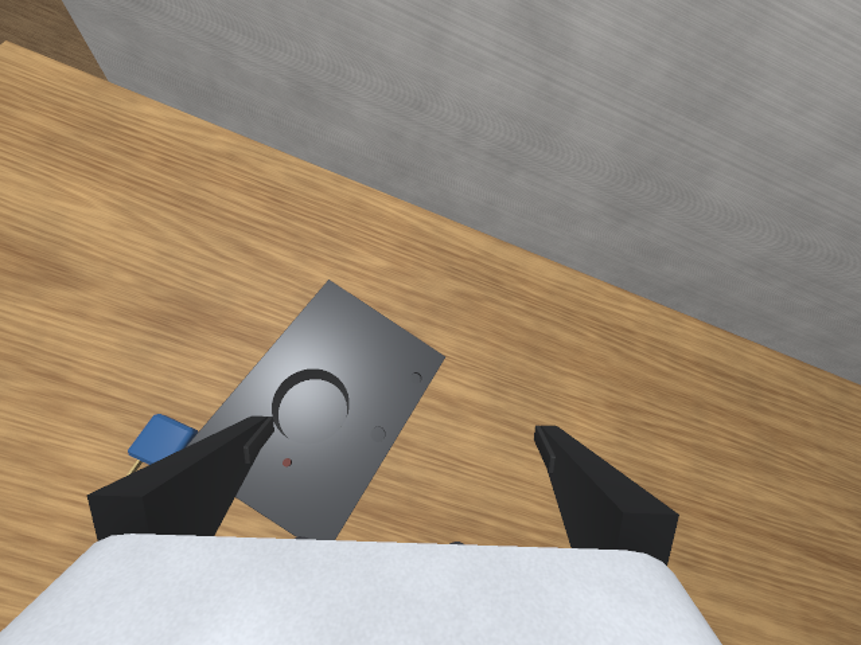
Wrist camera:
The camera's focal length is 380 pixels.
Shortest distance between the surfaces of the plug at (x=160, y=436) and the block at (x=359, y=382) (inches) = 0.3
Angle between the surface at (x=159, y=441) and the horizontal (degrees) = 0
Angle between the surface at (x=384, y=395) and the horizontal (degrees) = 0
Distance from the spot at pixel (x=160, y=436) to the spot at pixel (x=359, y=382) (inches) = 5.5
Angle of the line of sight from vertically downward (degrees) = 24
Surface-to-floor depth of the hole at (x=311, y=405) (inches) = 1.5
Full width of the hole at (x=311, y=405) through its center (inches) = 2.1
